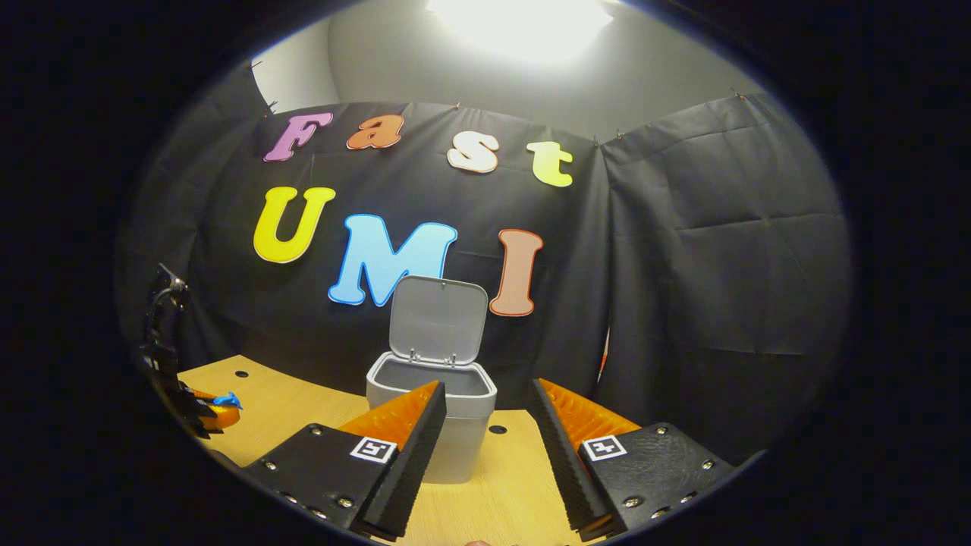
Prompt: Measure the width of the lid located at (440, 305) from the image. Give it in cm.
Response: 19.5

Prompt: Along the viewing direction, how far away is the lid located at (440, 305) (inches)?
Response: 18.7

